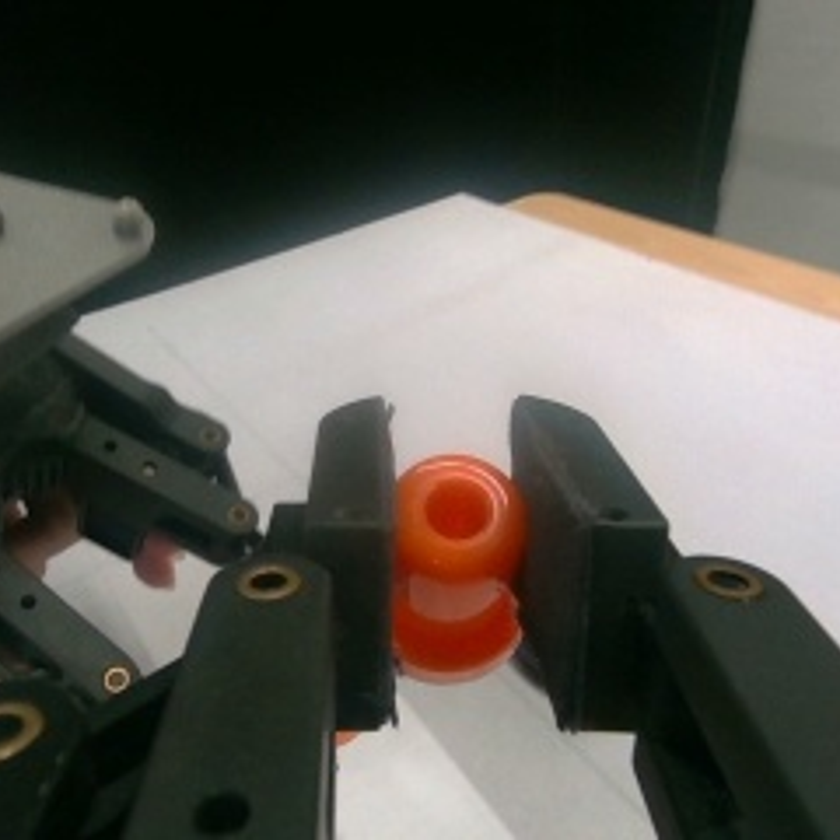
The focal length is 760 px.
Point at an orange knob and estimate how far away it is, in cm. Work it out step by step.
Location: (460, 505)
Edges: (456, 681), (463, 457)
Size in the image = √((463 − 456)² + (681 − 457)²) = 224 px
Real size ≈ 2.8 cm
Depth = focal length × real size / size in the image = 760 × 2.8 / 224 = 9.5 cm
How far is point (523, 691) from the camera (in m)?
0.24
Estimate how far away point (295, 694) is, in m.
0.05
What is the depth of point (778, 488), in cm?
31.0
